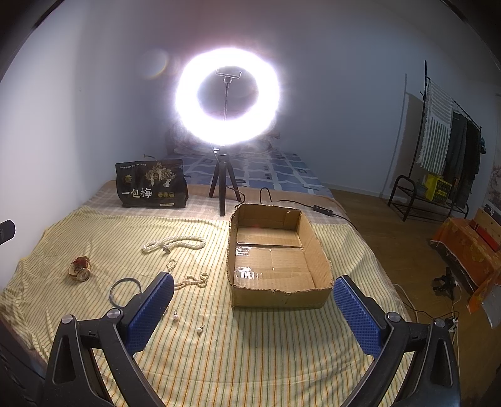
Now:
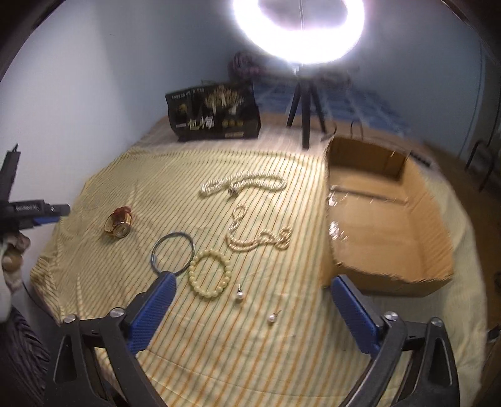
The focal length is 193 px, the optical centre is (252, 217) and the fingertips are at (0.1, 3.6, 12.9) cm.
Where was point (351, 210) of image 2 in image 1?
[253, 258]
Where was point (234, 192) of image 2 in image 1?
[167, 250]
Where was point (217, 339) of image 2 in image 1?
[164, 346]
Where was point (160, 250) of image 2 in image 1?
[116, 290]
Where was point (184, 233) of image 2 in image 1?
[133, 278]
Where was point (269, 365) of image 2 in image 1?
[203, 361]
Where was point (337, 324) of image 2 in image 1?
[247, 331]
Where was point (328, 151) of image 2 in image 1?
[234, 217]
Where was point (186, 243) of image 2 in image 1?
[135, 285]
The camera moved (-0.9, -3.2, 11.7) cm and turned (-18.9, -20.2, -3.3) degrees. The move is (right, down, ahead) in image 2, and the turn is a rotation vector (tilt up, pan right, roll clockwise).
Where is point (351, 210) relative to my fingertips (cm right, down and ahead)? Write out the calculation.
Match in image 1: (253, 258)
Lens distortion: too large to triangulate
Depth ≈ 26.3 cm
Right of the camera ≈ 14.9 cm
Down from the camera ≈ -1.0 cm
From the fingertips = (right, down, depth) - fingertips = (14.9, -1.0, 26.3) - (0.1, 3.6, 12.9) = (14.8, -4.6, 13.4) cm
Between the fingers? no
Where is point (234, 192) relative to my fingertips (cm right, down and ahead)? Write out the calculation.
Match in image 1: (167, 250)
Lens distortion: too large to triangulate
Depth ≈ 31.2 cm
Right of the camera = (x - centre x) * depth / focal length = (234 - 252) * 31.2 / 193 = -2.9 cm
Down from the camera = (y - centre y) * depth / focal length = (192 - 217) * 31.2 / 193 = -4.0 cm
From the fingertips = (right, down, depth) - fingertips = (-2.9, -4.0, 31.2) - (0.1, 3.6, 12.9) = (-3.0, -7.6, 18.3) cm
Between the fingers? no
